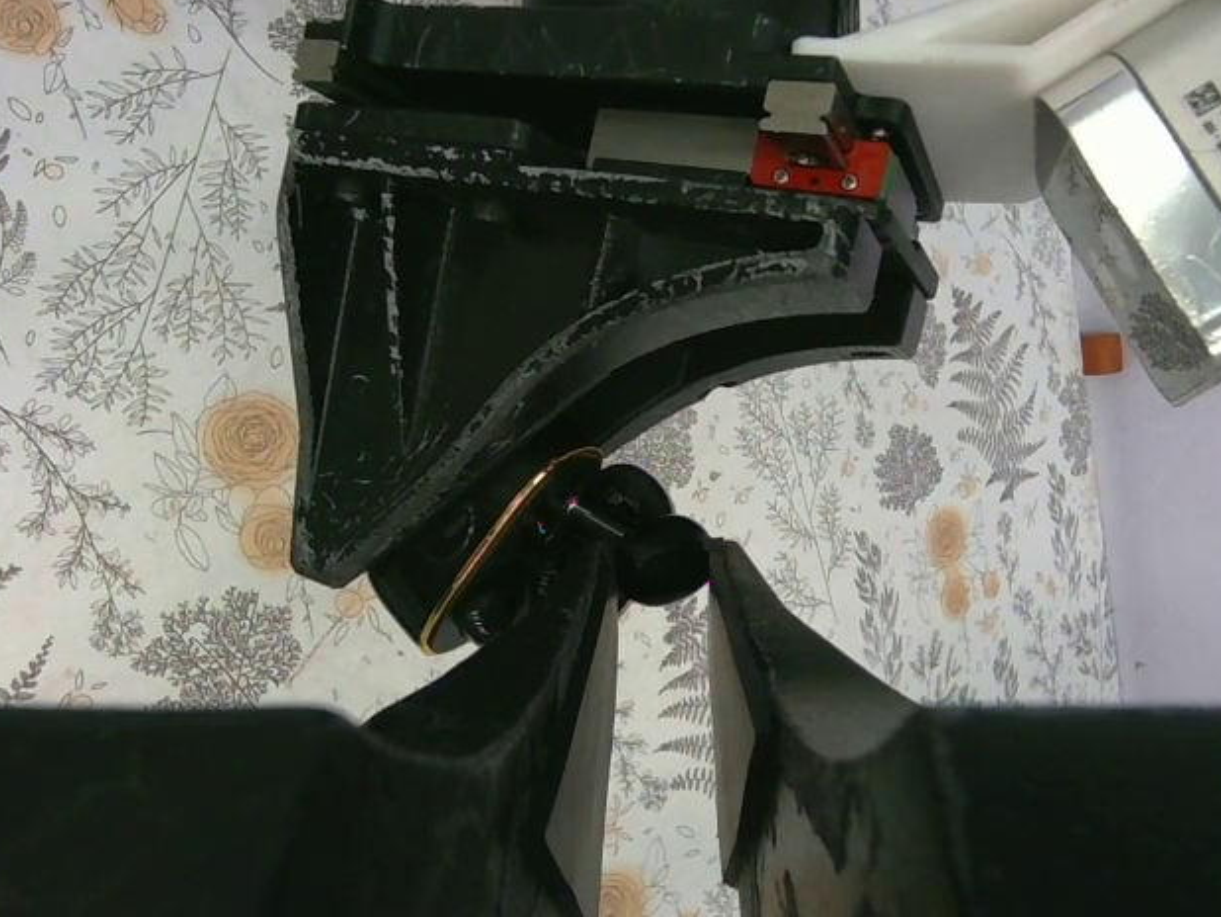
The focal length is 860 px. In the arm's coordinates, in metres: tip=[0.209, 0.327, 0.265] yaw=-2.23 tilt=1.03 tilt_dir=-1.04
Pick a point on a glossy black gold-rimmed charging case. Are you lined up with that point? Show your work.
Glossy black gold-rimmed charging case: at (492, 582)
Spot straight below the gripper: (661, 557)
Gap right in the image ~ -0.021 m
Gap up in the image ~ -0.005 m
Image right, in the arm's axes = (cos(yaw), sin(yaw)) = (cos(-2.23), sin(-2.23)) = (-0.612, -0.790)
Image up, in the arm's axes = (-sin(yaw), cos(yaw)) = (0.790, -0.612)
Move = gap right * image right + gap up * image up = -0.021 * (-0.612, -0.790) + (-0.005) * (0.790, -0.612) = (0.009, 0.020) m
Goal = tip + move = (0.209, 0.327) + (0.009, 0.020) = (0.218, 0.347) m
Length of the move = sqrt(0.009**2 + 0.020**2) = 0.022 m
Lined up (within 0.02 m)? 0.022 >= 0.02, so no
